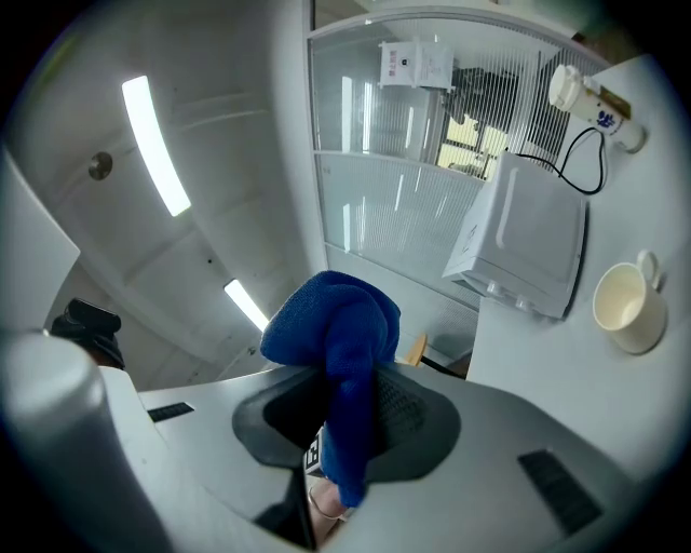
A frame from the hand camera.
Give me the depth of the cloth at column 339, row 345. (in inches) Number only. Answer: 3.5
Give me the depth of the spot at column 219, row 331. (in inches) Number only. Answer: 85.8
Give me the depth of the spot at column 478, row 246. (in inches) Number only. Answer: 10.0
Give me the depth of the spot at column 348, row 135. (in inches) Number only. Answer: 41.6
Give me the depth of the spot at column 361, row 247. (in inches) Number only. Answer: 68.6
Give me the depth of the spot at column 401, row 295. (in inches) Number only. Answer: 71.7
